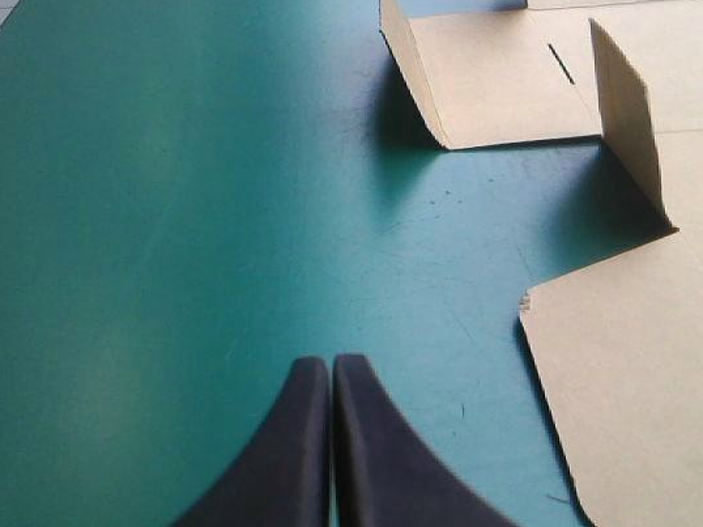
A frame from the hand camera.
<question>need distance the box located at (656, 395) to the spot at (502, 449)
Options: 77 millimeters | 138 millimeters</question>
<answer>77 millimeters</answer>
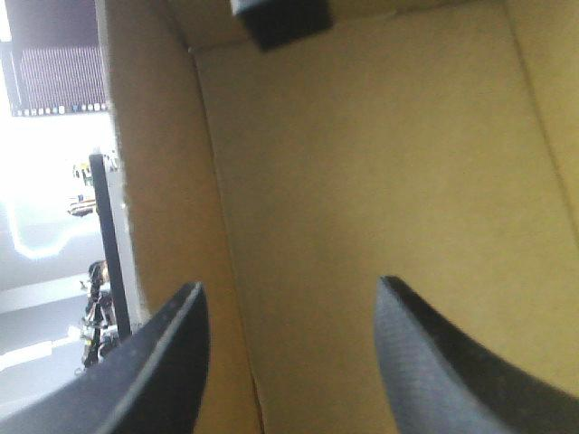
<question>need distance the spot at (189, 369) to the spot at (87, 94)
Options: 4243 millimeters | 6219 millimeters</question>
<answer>4243 millimeters</answer>
